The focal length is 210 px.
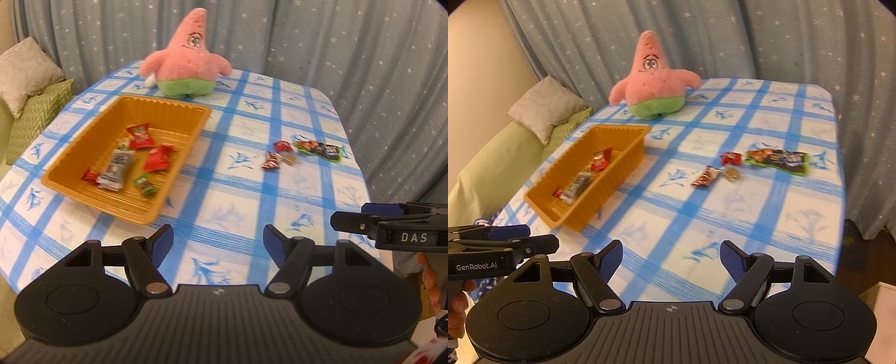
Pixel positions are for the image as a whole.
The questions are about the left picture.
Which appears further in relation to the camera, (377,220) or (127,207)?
(127,207)

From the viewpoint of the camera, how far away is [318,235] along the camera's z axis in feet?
0.96

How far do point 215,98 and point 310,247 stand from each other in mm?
513

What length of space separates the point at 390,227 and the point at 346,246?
7.0 cm

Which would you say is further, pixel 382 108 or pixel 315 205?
pixel 382 108

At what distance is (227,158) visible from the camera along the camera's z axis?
0.39 metres

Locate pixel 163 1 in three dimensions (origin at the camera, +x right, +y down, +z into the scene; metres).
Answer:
(-0.214, -0.683, 0.576)

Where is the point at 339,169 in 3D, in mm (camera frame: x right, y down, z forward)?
(263, -18, 399)

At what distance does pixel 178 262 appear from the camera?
253 millimetres

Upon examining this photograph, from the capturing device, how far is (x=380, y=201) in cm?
103.7

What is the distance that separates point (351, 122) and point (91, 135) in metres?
0.99

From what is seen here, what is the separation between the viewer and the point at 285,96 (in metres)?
0.59

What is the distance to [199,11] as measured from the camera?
0.39m

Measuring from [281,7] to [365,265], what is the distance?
817 millimetres

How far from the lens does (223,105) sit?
0.51 metres

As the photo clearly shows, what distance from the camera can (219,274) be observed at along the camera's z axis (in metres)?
0.25

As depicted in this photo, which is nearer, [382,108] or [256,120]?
[256,120]

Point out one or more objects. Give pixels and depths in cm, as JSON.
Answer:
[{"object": "tan candy", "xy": [289, 159], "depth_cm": 39.0}, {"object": "blue checked cloth", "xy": [238, 196], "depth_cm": 33.3}, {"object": "small red packet", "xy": [283, 146], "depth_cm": 40.8}, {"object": "long green-edged bar", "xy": [319, 149], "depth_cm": 40.4}, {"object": "red-brown packet", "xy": [270, 164], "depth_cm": 37.4}, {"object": "silver bar", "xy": [116, 167], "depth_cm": 31.8}]
